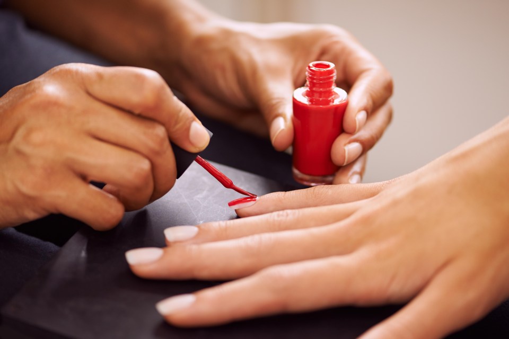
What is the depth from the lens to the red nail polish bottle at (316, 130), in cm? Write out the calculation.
Edges: (321, 61), (319, 184)
Physical span across the line of sight ≈ 5.8 cm
Span in pixels = √((321 − 319)² + (184 − 61)²) = 123 px
Focal length ≈ 1110 px
Depth = focal length × physical span / span in pixels = 1110 × 5.8 / 123 = 52.3 cm
